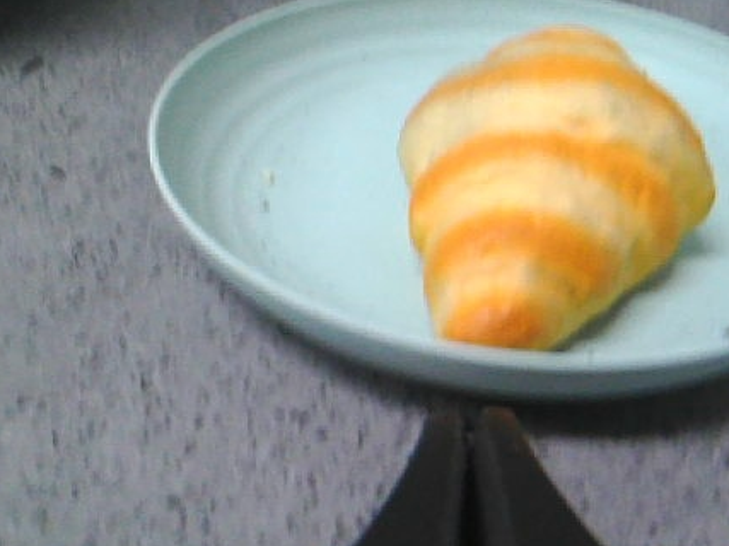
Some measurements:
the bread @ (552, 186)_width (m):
0.077
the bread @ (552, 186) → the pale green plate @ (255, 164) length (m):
0.105
